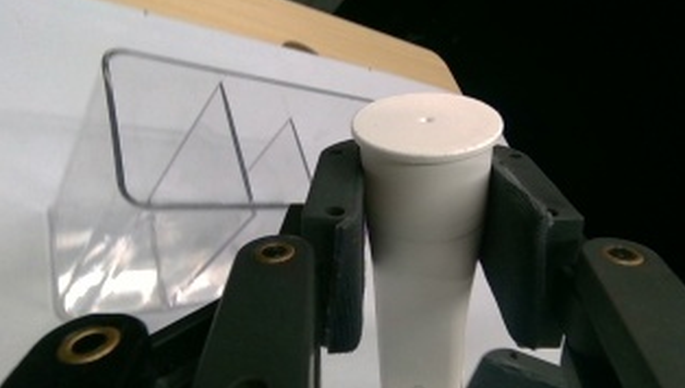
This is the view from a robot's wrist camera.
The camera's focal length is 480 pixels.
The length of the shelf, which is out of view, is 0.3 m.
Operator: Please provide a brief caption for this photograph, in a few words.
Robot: Robotic gripper at work beside a desktop organizer
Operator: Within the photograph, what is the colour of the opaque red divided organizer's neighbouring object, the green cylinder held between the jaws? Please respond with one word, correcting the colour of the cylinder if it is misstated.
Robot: White
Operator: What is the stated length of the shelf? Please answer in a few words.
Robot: 0.3 m
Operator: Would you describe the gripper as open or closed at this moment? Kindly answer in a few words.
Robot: Closed around an object
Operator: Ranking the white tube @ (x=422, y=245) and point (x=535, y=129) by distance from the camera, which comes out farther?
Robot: Point (x=535, y=129).
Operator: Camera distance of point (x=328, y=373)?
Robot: 26.2 cm.
